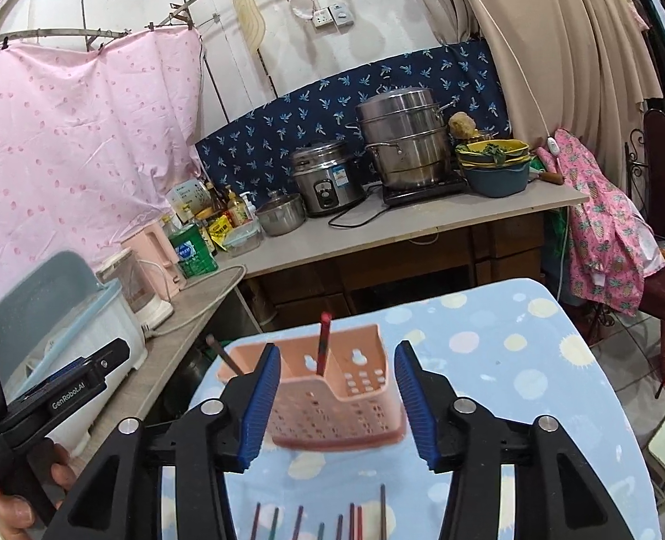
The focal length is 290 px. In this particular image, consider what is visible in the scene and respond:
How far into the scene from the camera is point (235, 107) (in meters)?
1.248

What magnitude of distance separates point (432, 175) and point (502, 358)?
27.06 inches

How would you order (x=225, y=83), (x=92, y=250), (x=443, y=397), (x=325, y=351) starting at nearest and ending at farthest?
(x=443, y=397), (x=325, y=351), (x=92, y=250), (x=225, y=83)

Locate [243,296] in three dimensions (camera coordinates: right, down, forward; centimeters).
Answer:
(-29.3, 8.4, 93.1)

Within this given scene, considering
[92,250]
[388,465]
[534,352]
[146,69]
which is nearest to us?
[388,465]

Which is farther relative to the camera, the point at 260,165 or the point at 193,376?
the point at 260,165

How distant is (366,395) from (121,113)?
4.274ft

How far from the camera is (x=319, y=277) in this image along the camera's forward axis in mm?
964

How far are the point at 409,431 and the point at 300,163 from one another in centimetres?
94.7

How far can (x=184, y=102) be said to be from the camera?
1.099 m

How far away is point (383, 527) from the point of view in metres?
0.211

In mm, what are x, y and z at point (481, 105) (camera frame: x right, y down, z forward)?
(590, -662, 925)

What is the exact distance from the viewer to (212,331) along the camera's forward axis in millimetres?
887

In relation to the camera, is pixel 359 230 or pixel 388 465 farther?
pixel 359 230

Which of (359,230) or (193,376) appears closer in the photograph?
(193,376)

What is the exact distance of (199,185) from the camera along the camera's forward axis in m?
1.313

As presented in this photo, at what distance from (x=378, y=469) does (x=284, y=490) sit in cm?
12.0

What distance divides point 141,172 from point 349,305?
38.76 inches

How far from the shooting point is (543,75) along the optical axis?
721 millimetres

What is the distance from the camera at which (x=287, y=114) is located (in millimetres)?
1152

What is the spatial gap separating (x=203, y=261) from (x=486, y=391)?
911 millimetres

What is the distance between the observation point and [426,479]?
0.246 meters

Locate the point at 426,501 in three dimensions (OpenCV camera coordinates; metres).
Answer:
(0.096, 0.239, 0.223)
